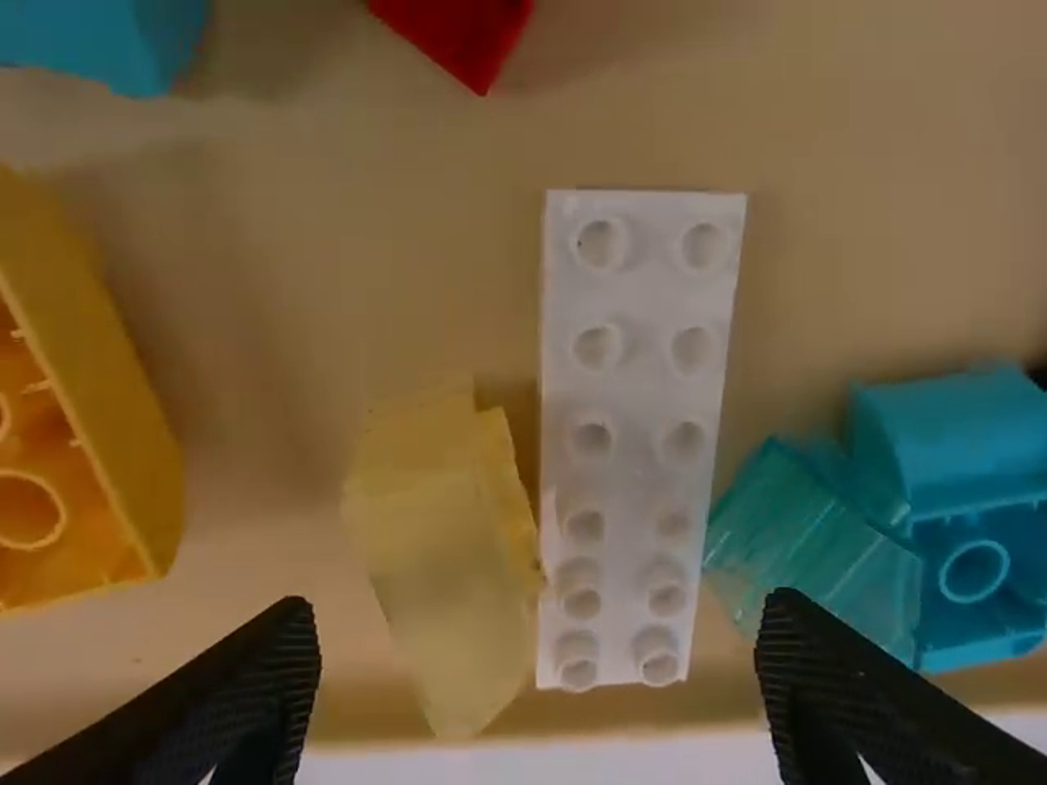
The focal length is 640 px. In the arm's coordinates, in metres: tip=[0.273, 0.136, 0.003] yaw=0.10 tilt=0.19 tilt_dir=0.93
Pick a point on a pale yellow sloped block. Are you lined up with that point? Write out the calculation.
Pale yellow sloped block: at (440, 566)
Where the gripper would land: (522, 541)
Gap right in the picture ≈ -0.015 m
Gap up in the picture ≈ 0.015 m (as if seen from straight overhead; perspective puts the point's pixel below the landing spot)
Picture right, in the arm's axes = (cos(yaw), sin(yaw)) = (cos(0.10), sin(0.10)) = (0.995, 0.100)
Picture up, in the arm's axes = (-sin(yaw), cos(yaw)) = (-0.100, 0.995)
Move = gap right × picture right + gap up × picture up = -0.015 × (0.995, 0.100) + 0.015 × (-0.100, 0.995) = (-0.016, 0.013) m
New position = tip + move = (0.273, 0.136) + (-0.016, 0.013) = (0.257, 0.149) m
Distance to move = √((-0.016)² + 0.013²) = 0.021 m
Lined up (within 0.02 m)? 0.021 ≥ 0.02, so no
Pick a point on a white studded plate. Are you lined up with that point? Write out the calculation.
White studded plate: at (629, 426)
Where the gripper would land: (522, 541)
Gap right in the picture ≈ 0.019 m
Gap up in the picture ≈ 0.022 m
Picture right, in the arm's axes = (cos(yaw), sin(yaw)) = (cos(0.10), sin(0.10)) = (0.995, 0.100)
Picture up, in the arm's axes = (-sin(yaw), cos(yaw)) = (-0.100, 0.995)
Move = gap right × picture right + gap up × picture up = 0.019 × (0.995, 0.100) + 0.022 × (-0.100, 0.995) = (0.017, 0.024) m
New position = tip + move = (0.273, 0.136) + (0.017, 0.024) = (0.290, 0.160) m
Distance to move = √(0.017² + 0.024²) = 0.029 m
Lined up (within 0.02 m)? 0.029 ≥ 0.02, so no
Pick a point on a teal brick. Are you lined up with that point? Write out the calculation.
Teal brick: at (959, 434)
Where the gripper would land: (522, 541)
Gap right in the picture ≈ 0.077 m
Gap up in the picture ≈ 0.021 m
Picture right, in the arm's axes = (cos(yaw), sin(yaw)) = (cos(0.10), sin(0.10)) = (0.995, 0.100)
Picture up, in the arm's axes = (-sin(yaw), cos(yaw)) = (-0.100, 0.995)
Move = gap right × picture right + gap up × picture up = 0.077 × (0.995, 0.100) + 0.021 × (-0.100, 0.995) = (0.075, 0.029) m
New position = tip + move = (0.273, 0.136) + (0.075, 0.029) = (0.348, 0.165) m
Distance to move = √(0.075² + 0.029²) = 0.080 m
Lined up (within 0.02 m)? 0.080 ≥ 0.02, so no
